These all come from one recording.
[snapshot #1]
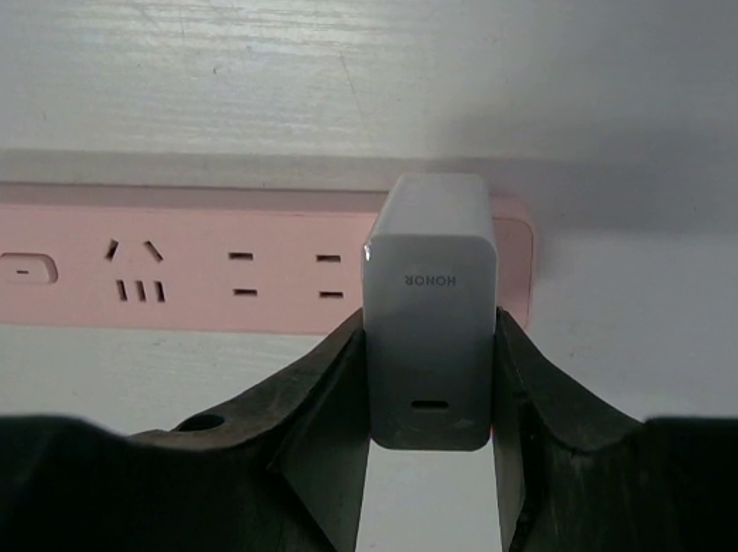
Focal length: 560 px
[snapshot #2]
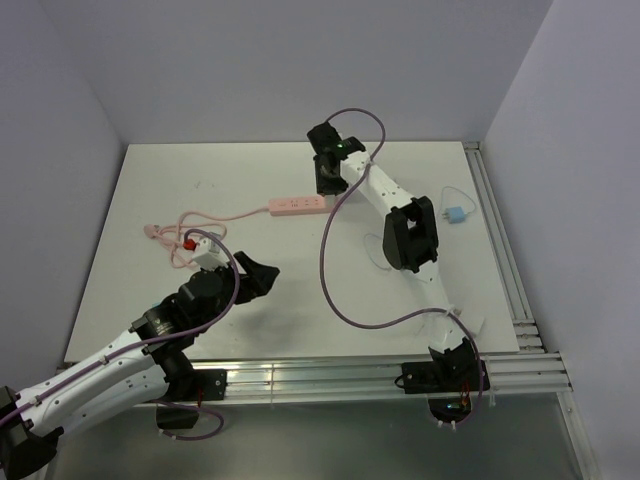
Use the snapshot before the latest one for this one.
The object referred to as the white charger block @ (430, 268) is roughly 72 mm long.
